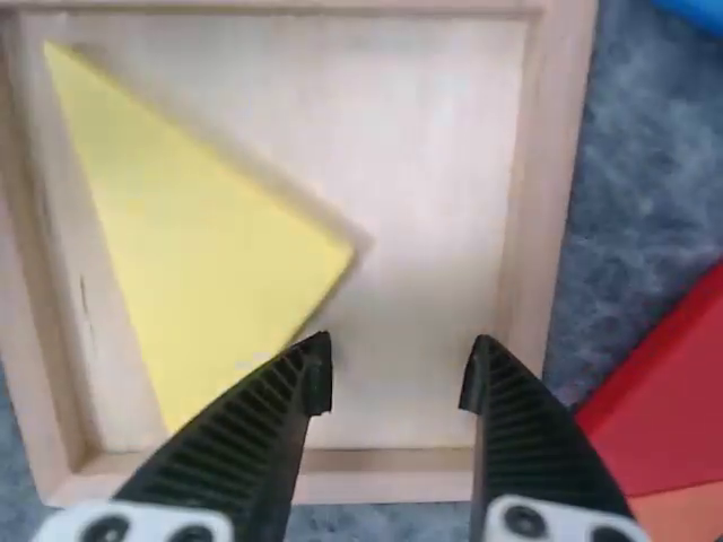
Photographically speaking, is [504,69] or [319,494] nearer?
[504,69]

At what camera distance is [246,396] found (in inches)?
4.09

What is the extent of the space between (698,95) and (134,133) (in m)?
0.12

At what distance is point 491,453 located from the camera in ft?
0.29

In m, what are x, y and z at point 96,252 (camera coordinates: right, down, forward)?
(-0.066, -0.003, 0.131)

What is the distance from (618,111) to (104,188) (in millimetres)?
119

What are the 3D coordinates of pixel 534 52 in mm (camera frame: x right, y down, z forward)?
(38, -45, 109)

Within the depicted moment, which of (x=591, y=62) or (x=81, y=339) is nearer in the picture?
(x=591, y=62)

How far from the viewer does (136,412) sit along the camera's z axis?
0.14 metres

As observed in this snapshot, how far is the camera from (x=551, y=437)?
9.2 cm

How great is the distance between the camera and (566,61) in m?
0.11

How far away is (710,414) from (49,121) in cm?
17.9

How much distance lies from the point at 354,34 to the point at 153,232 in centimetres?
6.7

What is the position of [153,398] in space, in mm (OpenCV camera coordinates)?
(-57, 37, 144)

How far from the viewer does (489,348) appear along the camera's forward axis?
12.0 centimetres

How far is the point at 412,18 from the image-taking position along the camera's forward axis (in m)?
0.11

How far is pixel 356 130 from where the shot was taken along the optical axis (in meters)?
0.12

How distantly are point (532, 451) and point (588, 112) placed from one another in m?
0.07

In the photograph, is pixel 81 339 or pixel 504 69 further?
pixel 81 339

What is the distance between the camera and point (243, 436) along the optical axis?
94 millimetres

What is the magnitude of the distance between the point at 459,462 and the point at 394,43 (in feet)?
0.36
